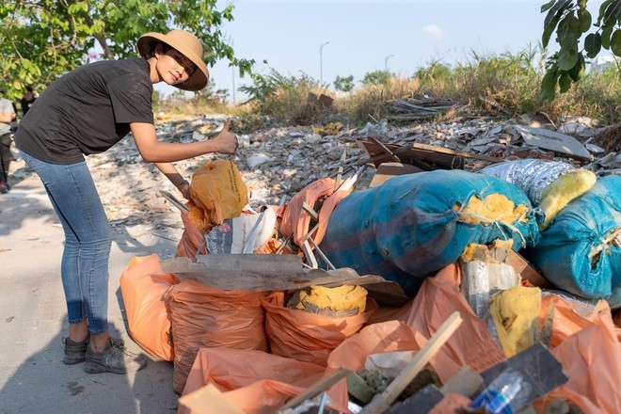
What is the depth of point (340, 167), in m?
2.96
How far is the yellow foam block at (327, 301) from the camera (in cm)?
220.9
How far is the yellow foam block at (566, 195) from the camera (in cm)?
229.5
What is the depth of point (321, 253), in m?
2.52
